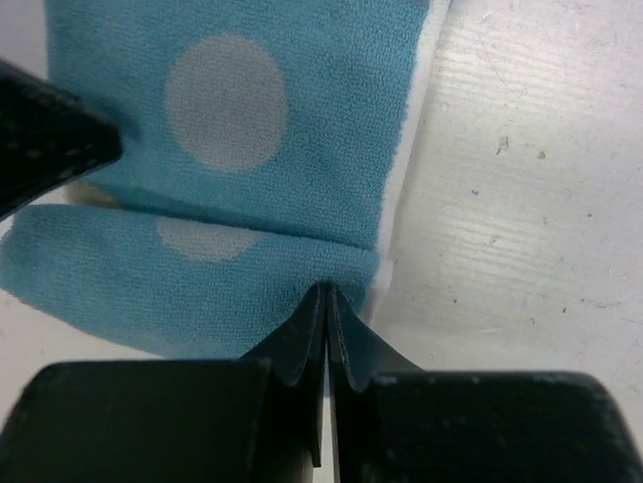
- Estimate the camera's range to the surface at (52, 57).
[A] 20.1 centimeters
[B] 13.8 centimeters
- [B] 13.8 centimeters
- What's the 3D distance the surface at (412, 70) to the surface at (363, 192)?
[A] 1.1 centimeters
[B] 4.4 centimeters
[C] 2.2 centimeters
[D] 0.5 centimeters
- [B] 4.4 centimeters
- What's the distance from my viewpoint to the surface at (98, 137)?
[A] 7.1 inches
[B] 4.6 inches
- [B] 4.6 inches
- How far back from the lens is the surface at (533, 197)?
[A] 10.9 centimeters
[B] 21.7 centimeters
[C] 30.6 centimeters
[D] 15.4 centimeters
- [D] 15.4 centimeters
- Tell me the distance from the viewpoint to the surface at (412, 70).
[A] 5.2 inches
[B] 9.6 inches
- [A] 5.2 inches
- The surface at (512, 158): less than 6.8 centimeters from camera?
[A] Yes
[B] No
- [B] No
